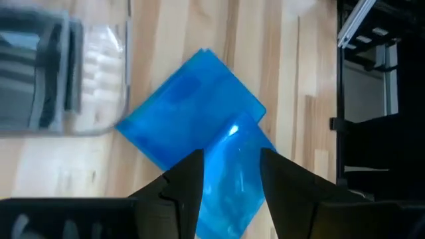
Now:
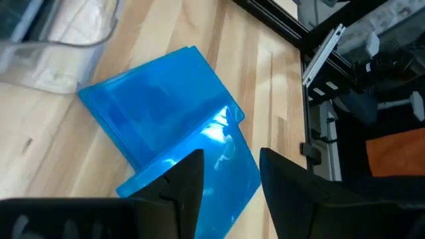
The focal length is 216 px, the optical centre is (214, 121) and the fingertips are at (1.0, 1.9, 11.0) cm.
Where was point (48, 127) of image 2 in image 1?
[103, 160]
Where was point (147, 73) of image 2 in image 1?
[168, 95]
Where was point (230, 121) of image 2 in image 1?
[248, 125]
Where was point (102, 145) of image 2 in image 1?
[144, 164]
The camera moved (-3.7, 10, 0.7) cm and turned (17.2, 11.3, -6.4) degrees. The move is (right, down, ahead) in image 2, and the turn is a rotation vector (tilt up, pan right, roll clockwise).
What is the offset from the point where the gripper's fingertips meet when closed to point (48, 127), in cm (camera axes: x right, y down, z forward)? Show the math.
Match in image 1: (103, 160)
Lens distortion: small
Corrected for the turn = (103, 160) rotated by (-17.2, -11.3, 6.4) degrees = (16, 225)
Parallax in y = 225 - 127 = 98 px
Pixels from centre = 225 - 121 = 104 px
Depth = (focal length * move down - pixels from centre * move ahead) / parallax = (216 * 10 - 104 * 0.7) / 98 = (2160 - 72.8) / 98 = 2087.2 / 98 = 21.3 cm
Right of the camera ≈ -16.6 cm
Down from the camera ≈ 0.6 cm
From the fingertips = (right, down, depth) - fingertips = (-16.6, 0.6, 21.3) - (1.0, 1.9, 11.0) = (-17.6, -1.3, 10.3) cm
Is that point where the fingertips would close? no
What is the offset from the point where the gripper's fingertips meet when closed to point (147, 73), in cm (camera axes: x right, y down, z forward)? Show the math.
Match in image 1: (168, 95)
Lens distortion: small
Corrected for the turn = (168, 95) rotated by (-17.2, -11.3, 6.4) degrees = (120, 153)
Parallax in y = 153 - 73 = 80 px
Pixels from centre = 153 - 121 = 32 px
Depth = (focal length * move down - pixels from centre * move ahead) / parallax = (216 * 10 - 32 * 0.7) / 80 = (2160 - 22.4) / 80 = 2137.6 / 80 = 26.7 cm
Right of the camera = (x - centre x) * depth / focal length = (147 - 214) * 26.7 / 216 = -8.3 cm
Down from the camera = (y - centre y) * depth / focal length = (73 - 121) * 26.7 / 216 = -5.9 cm
From the fingertips = (right, down, depth) - fingertips = (-8.3, -5.9, 26.7) - (1.0, 1.9, 11.0) = (-9.3, -7.8, 15.7) cm
Is that point where the fingertips would close? no
